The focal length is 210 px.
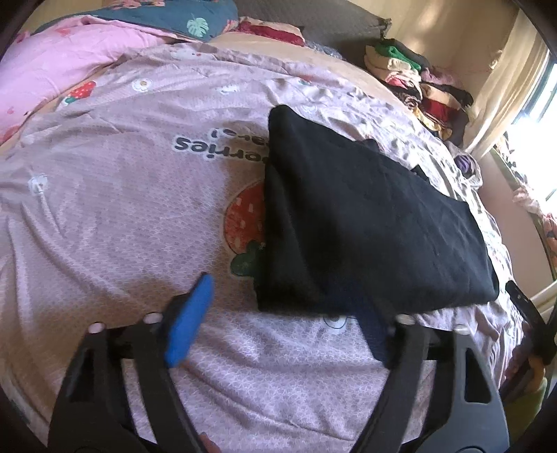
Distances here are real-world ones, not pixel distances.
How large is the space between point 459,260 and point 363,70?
167.6 cm

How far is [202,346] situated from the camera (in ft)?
0.326

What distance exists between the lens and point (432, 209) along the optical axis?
0.259m

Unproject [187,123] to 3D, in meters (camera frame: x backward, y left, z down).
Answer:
(-0.214, 0.104, -0.114)

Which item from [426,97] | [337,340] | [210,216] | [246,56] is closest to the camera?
[337,340]

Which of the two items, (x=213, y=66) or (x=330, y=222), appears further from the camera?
(x=213, y=66)

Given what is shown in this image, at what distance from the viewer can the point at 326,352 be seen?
0.119 meters

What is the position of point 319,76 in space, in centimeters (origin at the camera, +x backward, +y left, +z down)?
(-46.3, -10.9, -38.3)

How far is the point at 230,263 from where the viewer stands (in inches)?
5.88

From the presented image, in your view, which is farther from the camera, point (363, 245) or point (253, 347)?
point (363, 245)

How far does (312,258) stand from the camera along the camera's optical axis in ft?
0.477

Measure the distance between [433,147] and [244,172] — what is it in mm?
696

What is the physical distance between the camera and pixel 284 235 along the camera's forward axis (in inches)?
5.76

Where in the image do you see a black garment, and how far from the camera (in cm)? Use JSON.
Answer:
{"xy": [366, 216], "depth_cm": 18.7}

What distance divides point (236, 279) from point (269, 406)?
0.088 meters

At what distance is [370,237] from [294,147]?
0.105 m

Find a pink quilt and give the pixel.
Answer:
[52, 70]

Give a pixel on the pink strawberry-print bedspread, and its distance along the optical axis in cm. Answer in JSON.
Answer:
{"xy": [122, 208], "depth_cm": 14.1}

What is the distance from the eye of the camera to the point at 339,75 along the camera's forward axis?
0.775 m

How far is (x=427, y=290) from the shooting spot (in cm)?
16.2
